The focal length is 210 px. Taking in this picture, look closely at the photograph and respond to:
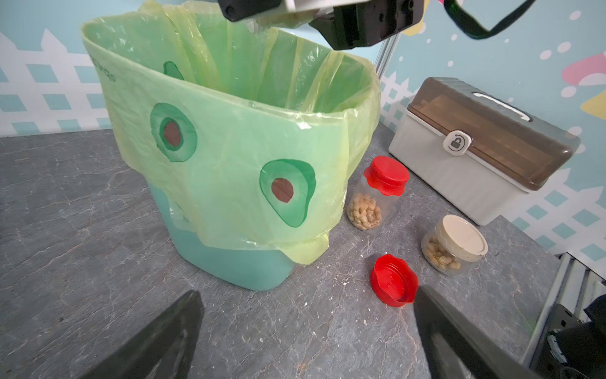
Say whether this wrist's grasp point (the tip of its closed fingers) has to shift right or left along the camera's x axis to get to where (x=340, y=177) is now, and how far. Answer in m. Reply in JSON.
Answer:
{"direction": "right", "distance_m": 0.024}

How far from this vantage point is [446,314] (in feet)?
0.25

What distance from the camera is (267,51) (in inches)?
11.10

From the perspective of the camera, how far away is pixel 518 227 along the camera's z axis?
59.3 centimetres

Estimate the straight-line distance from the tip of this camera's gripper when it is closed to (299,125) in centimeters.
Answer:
8.3

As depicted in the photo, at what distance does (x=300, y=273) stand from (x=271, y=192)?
227 millimetres

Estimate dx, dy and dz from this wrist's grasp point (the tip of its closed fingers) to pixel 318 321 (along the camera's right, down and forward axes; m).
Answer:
(0.017, 0.126, 0.194)

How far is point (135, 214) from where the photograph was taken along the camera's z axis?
1.096 feet

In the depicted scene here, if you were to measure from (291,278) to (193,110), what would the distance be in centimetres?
27.1

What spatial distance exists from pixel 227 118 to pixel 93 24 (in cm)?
11.9

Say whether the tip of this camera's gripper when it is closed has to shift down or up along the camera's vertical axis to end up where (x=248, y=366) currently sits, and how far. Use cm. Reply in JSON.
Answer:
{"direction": "down", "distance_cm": 14.4}

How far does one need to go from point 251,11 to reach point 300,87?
0.619ft

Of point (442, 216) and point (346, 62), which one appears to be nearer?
point (346, 62)

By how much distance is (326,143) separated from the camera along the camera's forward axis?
126 millimetres

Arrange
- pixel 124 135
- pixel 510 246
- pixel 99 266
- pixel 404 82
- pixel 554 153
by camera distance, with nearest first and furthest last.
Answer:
pixel 124 135
pixel 99 266
pixel 554 153
pixel 510 246
pixel 404 82

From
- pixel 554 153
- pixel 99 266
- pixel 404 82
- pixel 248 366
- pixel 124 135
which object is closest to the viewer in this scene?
pixel 124 135

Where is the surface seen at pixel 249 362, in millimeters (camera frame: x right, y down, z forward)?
(-65, 193, 243)

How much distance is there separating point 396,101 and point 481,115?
0.38 m

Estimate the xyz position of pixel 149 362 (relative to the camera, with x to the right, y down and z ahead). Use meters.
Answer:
(-0.049, 0.052, 0.066)

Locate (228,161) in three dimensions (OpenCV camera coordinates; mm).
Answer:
(-48, -13, 132)

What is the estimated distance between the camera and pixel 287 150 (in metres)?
0.12

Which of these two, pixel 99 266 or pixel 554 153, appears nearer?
pixel 99 266

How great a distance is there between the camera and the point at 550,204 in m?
0.53

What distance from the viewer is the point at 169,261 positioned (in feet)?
0.98

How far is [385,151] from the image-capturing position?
674 millimetres

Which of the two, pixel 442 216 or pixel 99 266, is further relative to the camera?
pixel 442 216

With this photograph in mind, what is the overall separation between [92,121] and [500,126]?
87.7 centimetres
